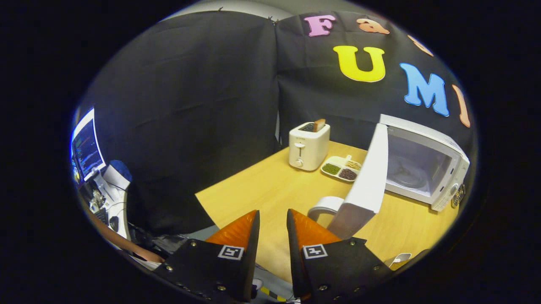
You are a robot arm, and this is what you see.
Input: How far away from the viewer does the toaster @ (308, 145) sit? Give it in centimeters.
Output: 46.7 centimeters
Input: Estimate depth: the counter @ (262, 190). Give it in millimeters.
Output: 446 millimeters
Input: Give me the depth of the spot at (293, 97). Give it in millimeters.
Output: 891 millimeters
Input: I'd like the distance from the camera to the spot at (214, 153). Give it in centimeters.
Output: 77.1 centimeters
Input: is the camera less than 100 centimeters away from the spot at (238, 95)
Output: yes
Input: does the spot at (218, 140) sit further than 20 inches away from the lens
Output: yes
